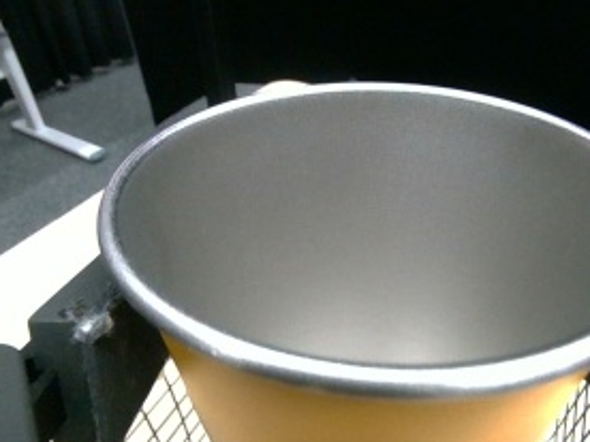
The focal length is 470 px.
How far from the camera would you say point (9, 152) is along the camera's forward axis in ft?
5.859

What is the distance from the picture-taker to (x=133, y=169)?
0.225 feet

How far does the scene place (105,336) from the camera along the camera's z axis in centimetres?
6.6

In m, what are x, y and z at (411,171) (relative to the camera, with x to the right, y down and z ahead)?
(0.025, -0.010, 0.097)

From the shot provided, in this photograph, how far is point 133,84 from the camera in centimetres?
223.1

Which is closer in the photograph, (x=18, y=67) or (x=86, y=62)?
(x=18, y=67)

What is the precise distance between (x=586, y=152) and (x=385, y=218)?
45 mm

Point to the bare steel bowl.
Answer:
[390,240]

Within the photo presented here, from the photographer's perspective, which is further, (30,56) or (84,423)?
(30,56)

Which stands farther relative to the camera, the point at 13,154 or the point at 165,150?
the point at 13,154

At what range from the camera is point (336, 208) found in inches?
4.14

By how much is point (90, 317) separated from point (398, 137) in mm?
65

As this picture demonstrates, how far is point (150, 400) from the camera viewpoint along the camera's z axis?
247 millimetres

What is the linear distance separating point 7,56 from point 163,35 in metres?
0.645

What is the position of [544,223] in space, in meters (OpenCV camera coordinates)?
(0.044, 0.000, 0.079)

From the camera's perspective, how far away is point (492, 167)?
86 millimetres

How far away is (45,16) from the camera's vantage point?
203.8 centimetres

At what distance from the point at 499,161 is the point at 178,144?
5.8 cm
